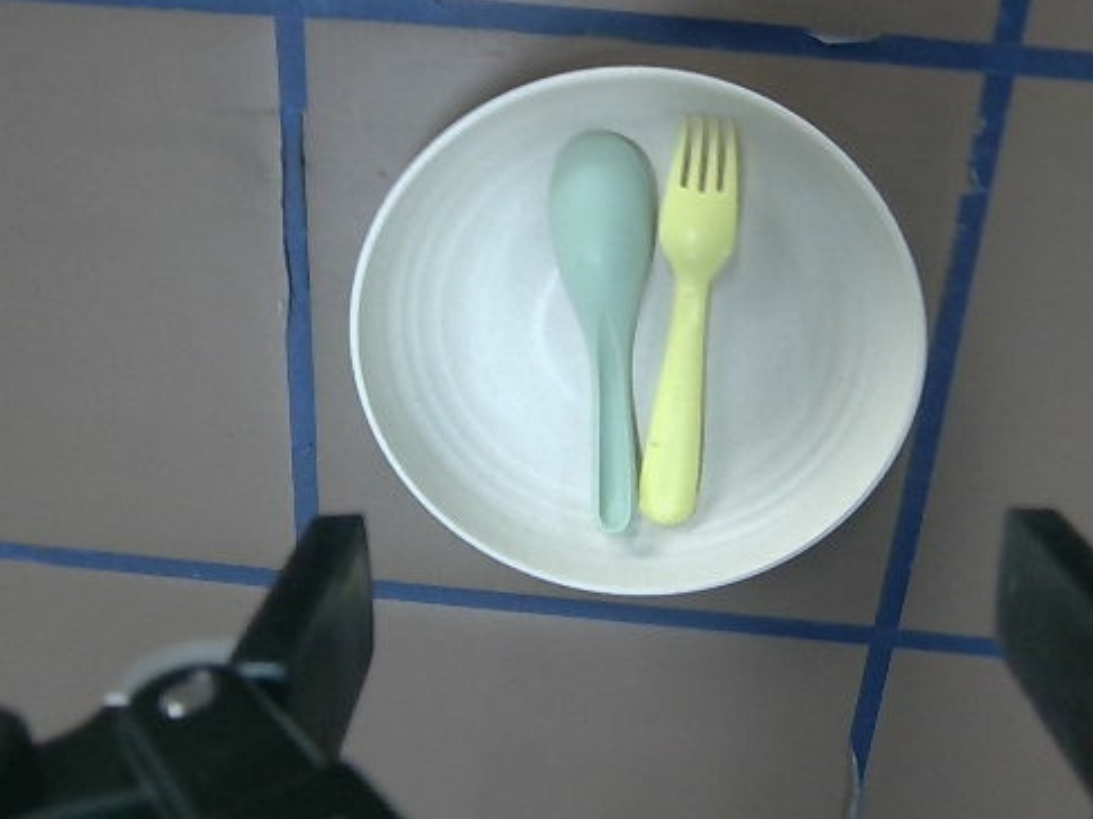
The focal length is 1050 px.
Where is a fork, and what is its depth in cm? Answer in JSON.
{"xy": [694, 218], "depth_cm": 35.0}
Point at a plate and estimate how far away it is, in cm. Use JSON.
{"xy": [465, 346], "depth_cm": 38.3}
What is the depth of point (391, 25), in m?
0.349
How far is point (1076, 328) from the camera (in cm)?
37.7
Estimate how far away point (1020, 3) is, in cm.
33.7
